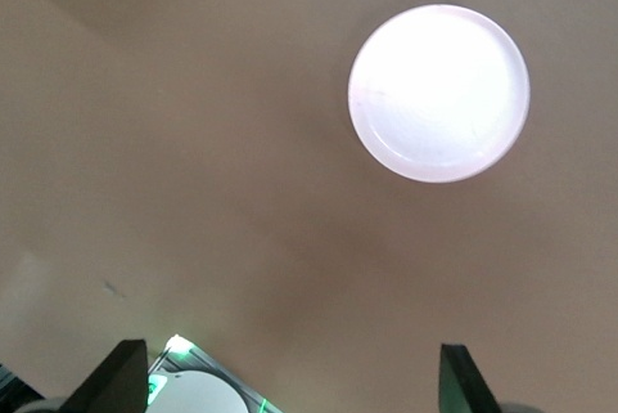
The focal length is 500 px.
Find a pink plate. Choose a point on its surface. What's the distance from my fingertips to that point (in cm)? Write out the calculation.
Where the fingertips would meet: at (298, 355), depth: about 16.4 cm
Pink plate: at (438, 94), depth: about 53.4 cm
Ahead = object depth - fingertip depth = 53.4 - 16.4 = 37.0 cm
Right of the fingertips: about 12.7 cm
Down from the fingertips: about -14.5 cm
Distance = sqrt(ahead^2 + right^2 + down^2) = sqrt(37.0^2 + 12.7^2 + (-14.5)^2) = 41.7 cm
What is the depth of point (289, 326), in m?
0.658
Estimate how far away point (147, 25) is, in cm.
58.1
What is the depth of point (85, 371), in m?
0.754
